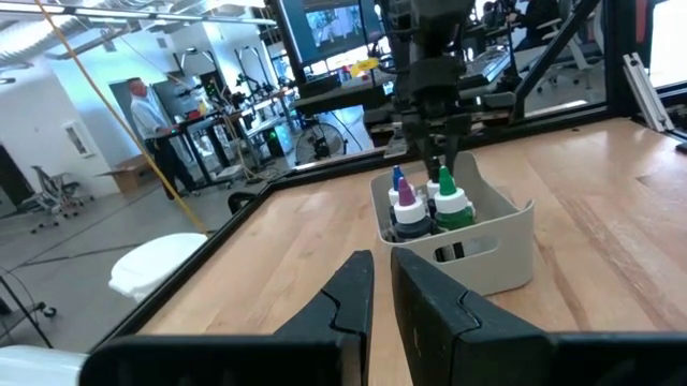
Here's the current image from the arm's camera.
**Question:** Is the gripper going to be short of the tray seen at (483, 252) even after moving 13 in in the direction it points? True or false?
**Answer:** False.

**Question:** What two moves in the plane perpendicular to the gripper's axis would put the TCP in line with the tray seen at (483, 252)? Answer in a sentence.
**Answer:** You'd move 4.2 in to the right and 3.6 in down.

